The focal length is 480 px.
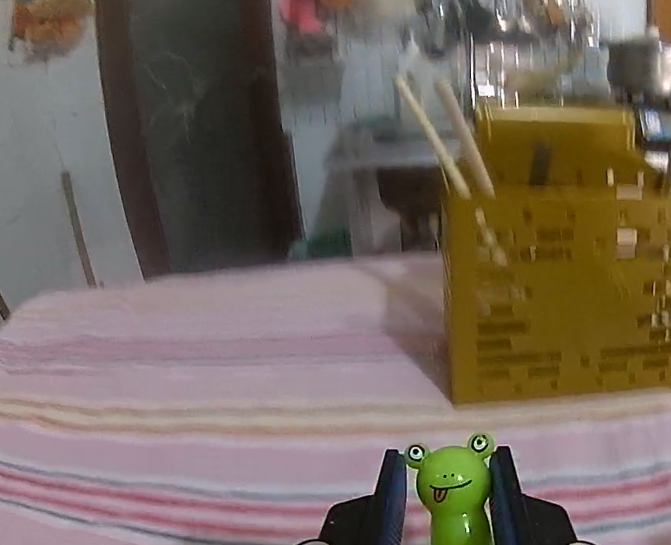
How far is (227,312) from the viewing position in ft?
1.340

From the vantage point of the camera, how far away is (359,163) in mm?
969

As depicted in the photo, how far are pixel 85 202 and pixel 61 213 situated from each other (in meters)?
0.106

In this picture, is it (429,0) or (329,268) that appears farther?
(429,0)

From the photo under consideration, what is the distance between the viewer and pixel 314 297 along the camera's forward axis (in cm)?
41.1

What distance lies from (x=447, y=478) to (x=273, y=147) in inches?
61.11

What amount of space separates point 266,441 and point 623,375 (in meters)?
0.218

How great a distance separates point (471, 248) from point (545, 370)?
0.089 metres

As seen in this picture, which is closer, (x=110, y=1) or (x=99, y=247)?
(x=110, y=1)

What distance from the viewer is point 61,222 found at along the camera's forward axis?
1601mm

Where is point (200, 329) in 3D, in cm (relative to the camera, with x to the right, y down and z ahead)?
(-11.4, 4.4, 39.1)

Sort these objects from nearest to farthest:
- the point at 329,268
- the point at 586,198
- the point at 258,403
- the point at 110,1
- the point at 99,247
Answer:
the point at 586,198, the point at 258,403, the point at 329,268, the point at 110,1, the point at 99,247

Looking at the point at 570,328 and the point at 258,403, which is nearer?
the point at 570,328

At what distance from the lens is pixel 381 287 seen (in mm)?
412

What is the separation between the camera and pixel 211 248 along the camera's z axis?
1.743 meters

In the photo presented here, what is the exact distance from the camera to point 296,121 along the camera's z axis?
1513 mm

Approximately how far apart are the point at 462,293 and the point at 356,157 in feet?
2.560

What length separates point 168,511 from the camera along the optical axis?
0.224 meters

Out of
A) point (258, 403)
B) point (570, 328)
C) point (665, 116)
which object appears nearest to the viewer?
point (570, 328)

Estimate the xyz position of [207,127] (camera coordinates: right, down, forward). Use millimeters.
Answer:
(-450, -497, 1559)

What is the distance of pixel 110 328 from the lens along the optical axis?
415 mm

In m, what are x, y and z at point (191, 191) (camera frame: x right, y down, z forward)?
(-0.522, -0.294, 1.658)

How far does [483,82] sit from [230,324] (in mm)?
1250
